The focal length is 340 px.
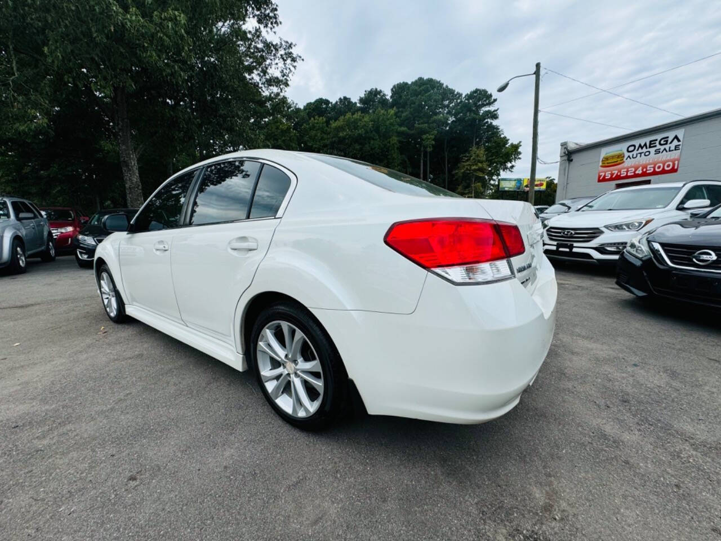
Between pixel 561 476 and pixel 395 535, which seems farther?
pixel 561 476

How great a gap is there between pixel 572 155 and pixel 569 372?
71.7 ft

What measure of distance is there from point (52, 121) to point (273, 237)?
16.2 m

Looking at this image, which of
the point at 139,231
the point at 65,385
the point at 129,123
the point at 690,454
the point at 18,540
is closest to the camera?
the point at 18,540

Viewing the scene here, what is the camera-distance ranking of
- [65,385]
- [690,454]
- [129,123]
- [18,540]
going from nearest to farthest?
[18,540] → [690,454] → [65,385] → [129,123]

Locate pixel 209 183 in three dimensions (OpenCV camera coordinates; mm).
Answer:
(-1035, -592, 2318)

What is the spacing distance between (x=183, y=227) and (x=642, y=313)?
15.1 ft

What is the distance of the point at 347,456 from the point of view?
1612 mm

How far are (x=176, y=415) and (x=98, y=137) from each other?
59.1 feet

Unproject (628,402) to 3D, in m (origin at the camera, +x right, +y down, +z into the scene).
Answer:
(1.61, 0.79, 2.03)

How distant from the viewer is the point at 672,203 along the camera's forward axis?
18.4ft

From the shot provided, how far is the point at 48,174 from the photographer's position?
16.7 m

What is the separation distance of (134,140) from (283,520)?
17896mm

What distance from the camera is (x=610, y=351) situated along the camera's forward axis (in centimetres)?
275

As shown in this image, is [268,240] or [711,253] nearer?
[268,240]

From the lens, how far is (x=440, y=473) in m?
1.50

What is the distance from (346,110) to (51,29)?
4356cm

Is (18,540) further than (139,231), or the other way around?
(139,231)

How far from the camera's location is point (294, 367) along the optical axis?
5.79 ft

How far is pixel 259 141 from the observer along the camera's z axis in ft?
43.0

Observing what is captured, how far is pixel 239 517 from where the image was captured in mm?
1300

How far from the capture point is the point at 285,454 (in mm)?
1624

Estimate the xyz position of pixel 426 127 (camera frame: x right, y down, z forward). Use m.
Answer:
(8.83, -19.05, 45.19)
